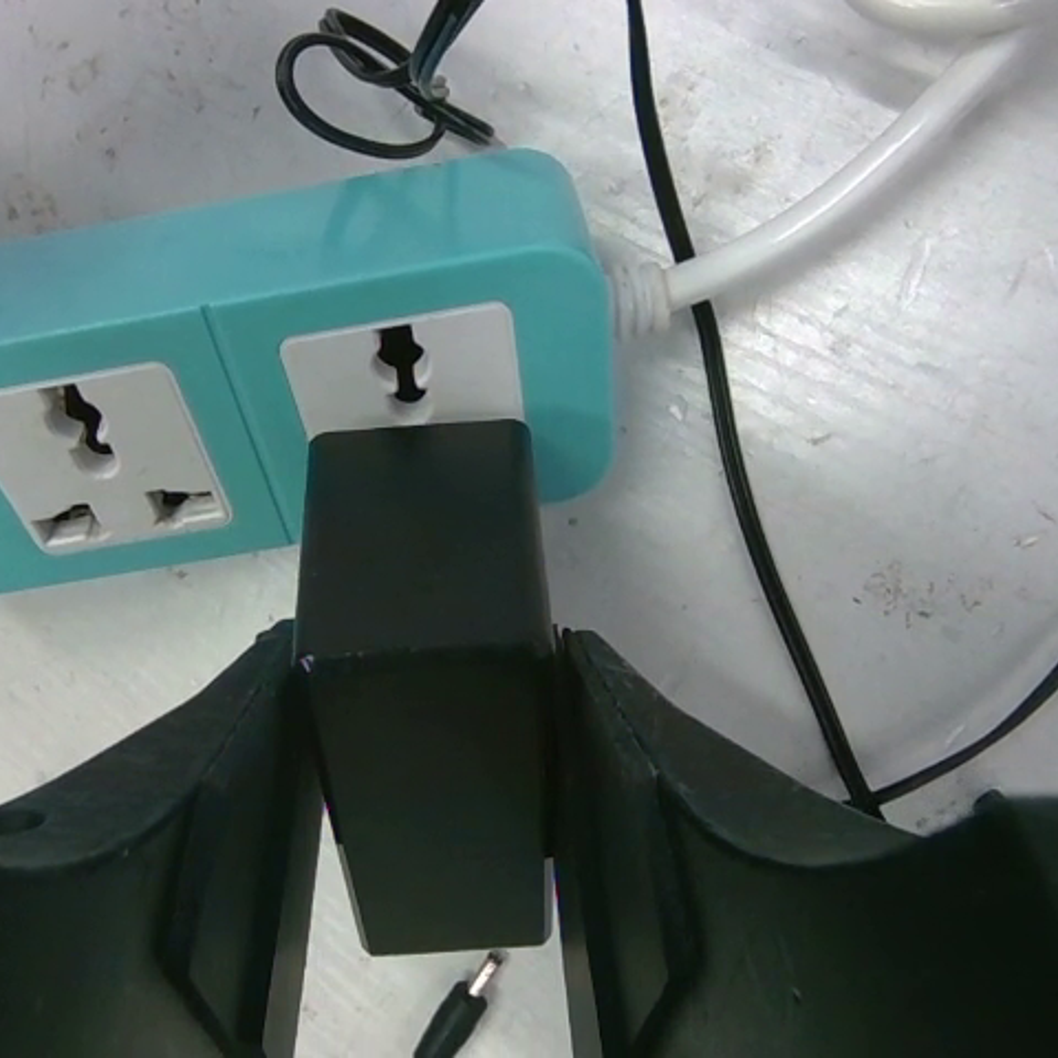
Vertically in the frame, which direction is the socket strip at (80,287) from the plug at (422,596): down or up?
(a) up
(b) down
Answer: a
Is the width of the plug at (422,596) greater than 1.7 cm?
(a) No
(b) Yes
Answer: b
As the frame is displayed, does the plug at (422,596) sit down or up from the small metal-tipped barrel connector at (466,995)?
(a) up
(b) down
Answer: a
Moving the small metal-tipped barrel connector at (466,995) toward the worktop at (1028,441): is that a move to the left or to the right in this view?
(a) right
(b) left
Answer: a
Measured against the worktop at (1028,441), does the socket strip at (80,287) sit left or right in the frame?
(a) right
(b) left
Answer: b
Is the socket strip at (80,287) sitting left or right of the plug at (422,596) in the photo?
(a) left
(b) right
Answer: a
